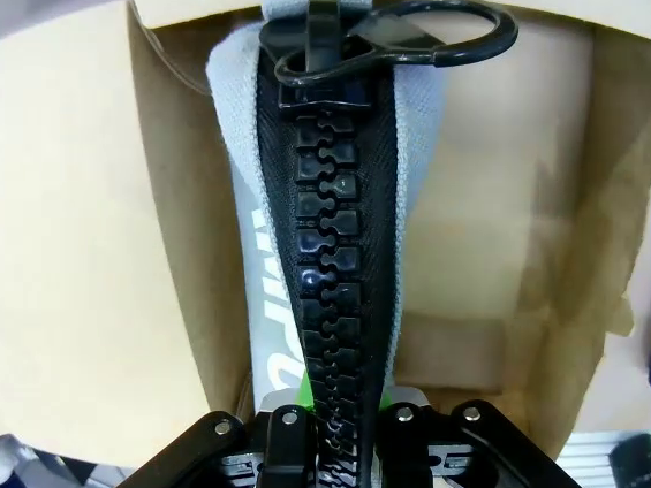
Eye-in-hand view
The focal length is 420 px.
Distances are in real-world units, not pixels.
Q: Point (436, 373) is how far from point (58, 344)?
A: The Euclidean distance from point (58, 344) to point (436, 373) measures 0.232 meters.
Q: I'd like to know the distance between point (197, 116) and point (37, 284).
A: The distance of point (197, 116) from point (37, 284) is about 0.110 meters.
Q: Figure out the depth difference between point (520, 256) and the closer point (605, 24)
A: From the camera, point (520, 256) is more distant than point (605, 24) by 0.130 meters.
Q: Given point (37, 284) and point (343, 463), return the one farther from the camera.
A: Out of point (37, 284) and point (343, 463), the one further from the camera is point (37, 284).
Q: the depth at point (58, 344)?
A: The camera sees point (58, 344) at a depth of 0.180 meters.
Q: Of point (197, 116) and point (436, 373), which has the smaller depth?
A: Of point (436, 373) and point (197, 116), the one nearer the lens is point (197, 116).
